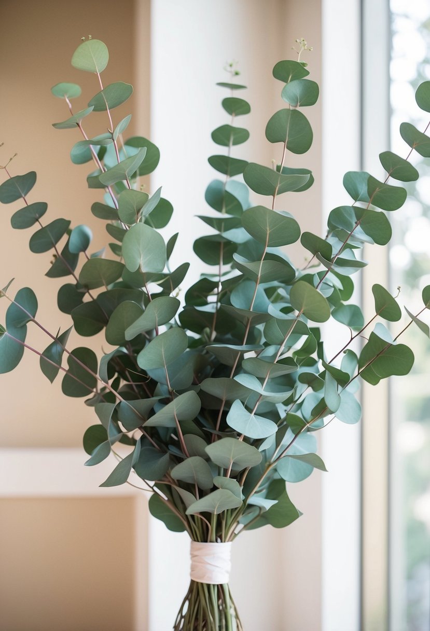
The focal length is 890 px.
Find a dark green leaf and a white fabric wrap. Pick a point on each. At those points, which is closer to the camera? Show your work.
Dark green leaf: at (290, 131), depth ≈ 81.6 cm
White fabric wrap: at (210, 562), depth ≈ 90.3 cm
Compare the depths: 81.6 < 90.3
Closer: dark green leaf
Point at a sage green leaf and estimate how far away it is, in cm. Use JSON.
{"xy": [271, 180], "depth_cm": 80.2}
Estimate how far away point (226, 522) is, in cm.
90.9
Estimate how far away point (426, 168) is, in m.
1.20
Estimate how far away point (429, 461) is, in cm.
118.8
